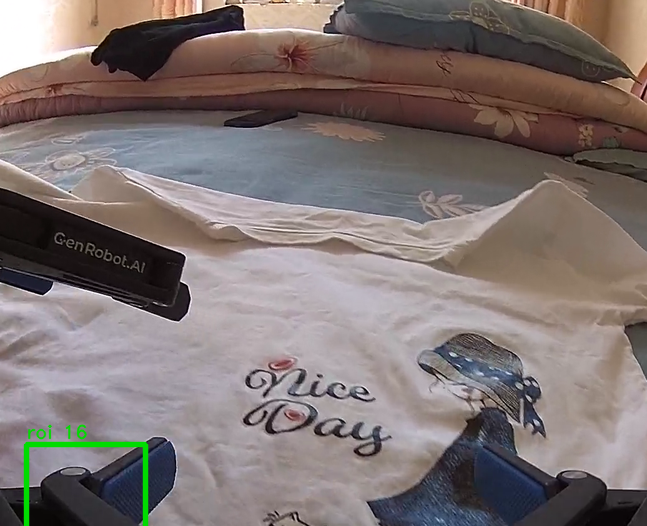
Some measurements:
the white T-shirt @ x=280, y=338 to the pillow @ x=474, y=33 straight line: 90.3 cm.
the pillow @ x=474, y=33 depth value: 88.7 cm.
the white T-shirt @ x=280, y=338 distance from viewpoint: 26.1 cm.
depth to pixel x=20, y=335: 24.6 cm.
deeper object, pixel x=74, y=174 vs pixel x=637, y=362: Pixel x=74, y=174.
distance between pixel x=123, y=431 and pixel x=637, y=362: 31.4 cm.
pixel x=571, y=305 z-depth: 30.2 cm.
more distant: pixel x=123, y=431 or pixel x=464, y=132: Pixel x=464, y=132.
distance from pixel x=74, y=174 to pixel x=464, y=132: 77.8 cm.
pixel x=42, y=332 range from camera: 25.1 cm.
